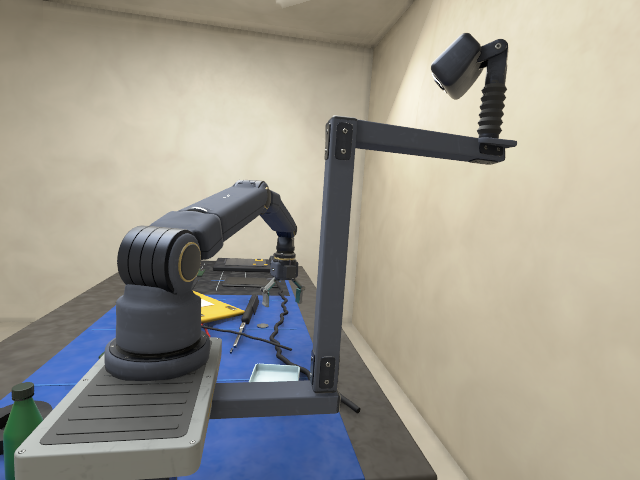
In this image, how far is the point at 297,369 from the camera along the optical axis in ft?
3.222

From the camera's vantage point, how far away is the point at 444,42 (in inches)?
80.36

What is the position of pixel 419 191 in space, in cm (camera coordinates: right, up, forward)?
(61.9, 30.2, 226.8)

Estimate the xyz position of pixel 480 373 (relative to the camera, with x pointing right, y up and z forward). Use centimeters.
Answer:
(70.5, -58.7, 160.1)

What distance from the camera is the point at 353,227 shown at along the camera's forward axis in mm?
3496

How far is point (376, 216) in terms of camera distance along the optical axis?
3036 mm

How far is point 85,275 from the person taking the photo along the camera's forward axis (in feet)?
10.266

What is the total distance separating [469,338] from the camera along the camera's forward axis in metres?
1.691

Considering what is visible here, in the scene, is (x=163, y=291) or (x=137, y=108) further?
(x=137, y=108)

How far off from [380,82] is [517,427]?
2.672 m

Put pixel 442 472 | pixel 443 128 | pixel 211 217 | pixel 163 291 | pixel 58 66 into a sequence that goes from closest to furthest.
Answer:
pixel 163 291 → pixel 211 217 → pixel 442 472 → pixel 443 128 → pixel 58 66

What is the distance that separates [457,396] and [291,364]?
3.754 ft

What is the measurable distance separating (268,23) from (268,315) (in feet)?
8.387

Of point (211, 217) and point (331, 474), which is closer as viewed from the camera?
point (211, 217)

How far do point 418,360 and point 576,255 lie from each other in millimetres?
1249

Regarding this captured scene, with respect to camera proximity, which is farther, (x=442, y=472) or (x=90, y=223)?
(x=90, y=223)

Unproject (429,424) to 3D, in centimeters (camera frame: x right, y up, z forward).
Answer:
(60.7, -102.3, 202.0)

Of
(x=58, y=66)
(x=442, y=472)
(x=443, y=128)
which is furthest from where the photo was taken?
(x=58, y=66)

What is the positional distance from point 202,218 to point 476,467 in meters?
1.714

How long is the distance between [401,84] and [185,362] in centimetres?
262.8

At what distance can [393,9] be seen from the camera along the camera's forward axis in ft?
8.542

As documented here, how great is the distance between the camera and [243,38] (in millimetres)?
3105

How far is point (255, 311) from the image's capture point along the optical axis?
4.769 ft
